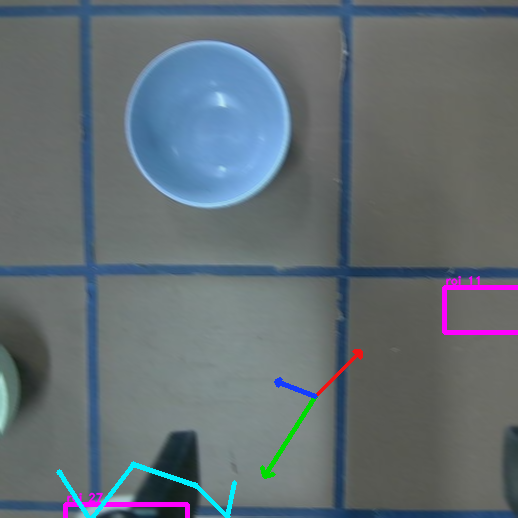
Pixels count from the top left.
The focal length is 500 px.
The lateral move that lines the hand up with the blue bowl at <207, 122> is 4 in to the left.
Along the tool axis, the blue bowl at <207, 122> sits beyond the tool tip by 12 in.
